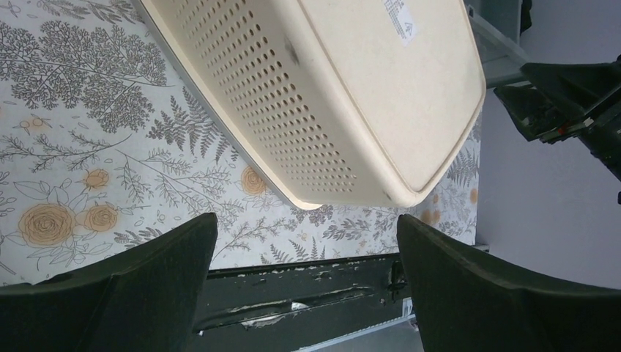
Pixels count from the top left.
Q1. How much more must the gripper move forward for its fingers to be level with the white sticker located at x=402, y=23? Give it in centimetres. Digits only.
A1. 21.5

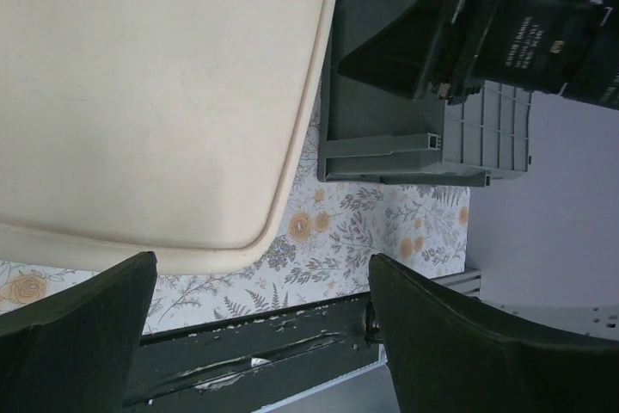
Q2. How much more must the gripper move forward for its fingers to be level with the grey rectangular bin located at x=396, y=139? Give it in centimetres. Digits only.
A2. 25.0

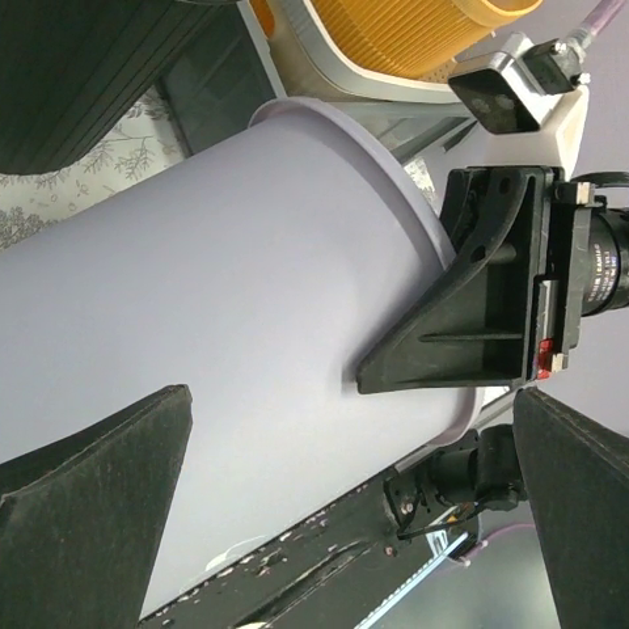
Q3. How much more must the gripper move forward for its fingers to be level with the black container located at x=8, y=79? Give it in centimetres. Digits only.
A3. 26.3

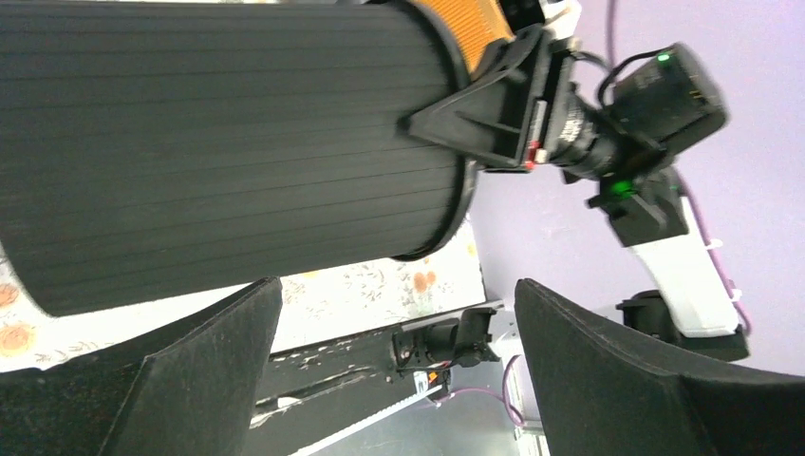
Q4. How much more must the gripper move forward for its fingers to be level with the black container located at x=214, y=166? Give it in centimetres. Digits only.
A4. 8.7

